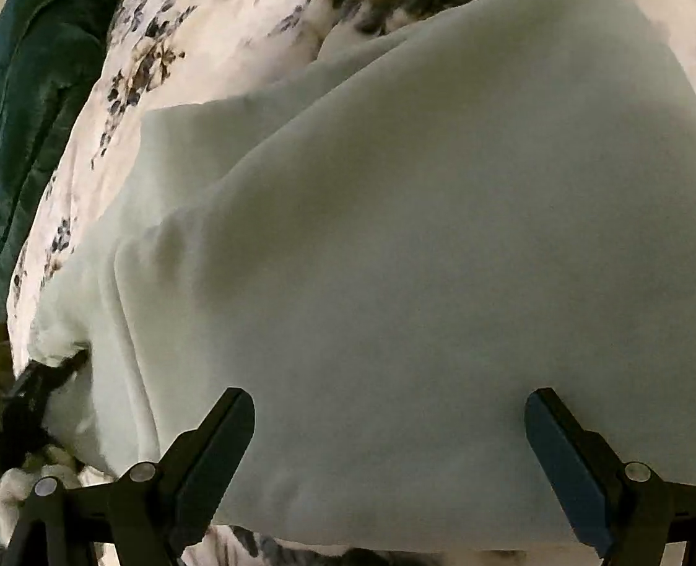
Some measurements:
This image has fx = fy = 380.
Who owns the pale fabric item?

The photo can't show who owns it.

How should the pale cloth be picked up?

Pinch a fold gently and lift slowly.

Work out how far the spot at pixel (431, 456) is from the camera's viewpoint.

Its depth is about 124mm.

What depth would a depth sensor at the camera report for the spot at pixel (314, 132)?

Looks like 152mm.

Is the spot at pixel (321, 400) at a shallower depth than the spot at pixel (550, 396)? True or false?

False.

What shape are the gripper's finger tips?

They are flat, elongated pads with rounded ends.

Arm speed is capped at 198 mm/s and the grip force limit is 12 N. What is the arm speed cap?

The arm speed is capped at 198 mm/s.

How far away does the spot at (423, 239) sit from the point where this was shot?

Maybe 138mm.

